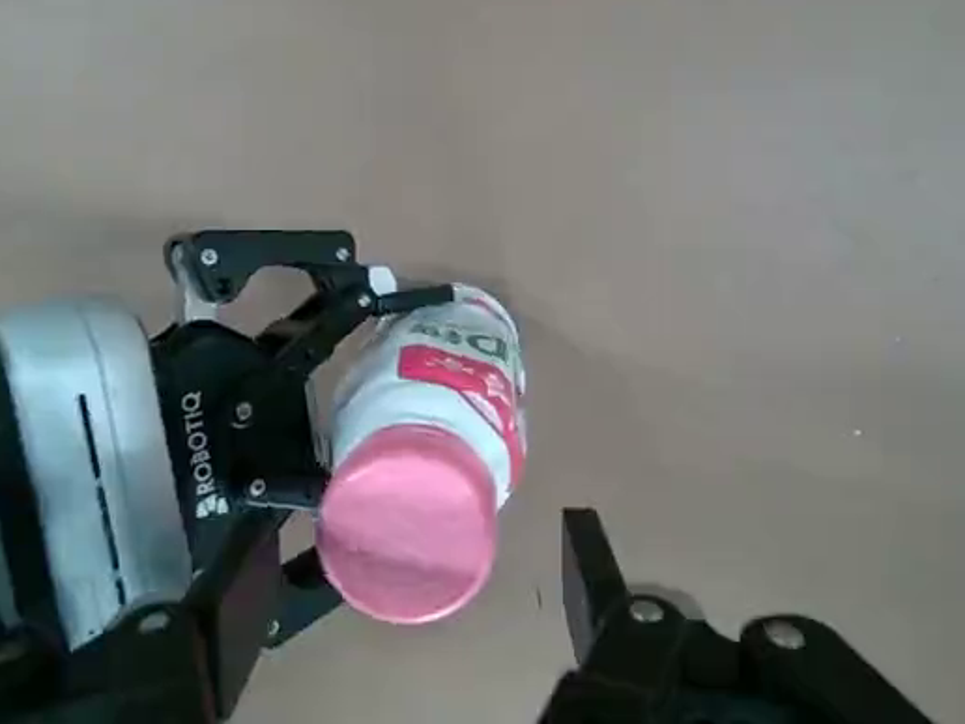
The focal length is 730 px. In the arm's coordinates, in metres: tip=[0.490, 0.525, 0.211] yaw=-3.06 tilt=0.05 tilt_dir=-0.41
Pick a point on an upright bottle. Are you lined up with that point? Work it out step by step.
Upright bottle: at (427, 425)
Where the gripper would land: (424, 532)
Gap right in the picture ≈ -0.001 m
Gap up in the picture ≈ 0.018 m
Picture right, in the arm's axes = (cos(yaw), sin(yaw)) = (cos(-3.06), sin(-3.06)) = (-0.997, -0.082)
Picture up, in the arm's axes = (-sin(yaw), cos(yaw)) = (0.082, -0.997)
Move = gap right · picture right + gap up · picture up = -0.001 · (-0.997, -0.082) + 0.018 · (0.082, -0.997) = (0.002, -0.018) m
Goal = tip + move = (0.490, 0.525) + (0.002, -0.018) = (0.492, 0.507) m
Length of the move = √(0.002² + (-0.018)²) = 0.018 m
Lined up (within 0.02 m)? 0.018 < 0.02, so yes
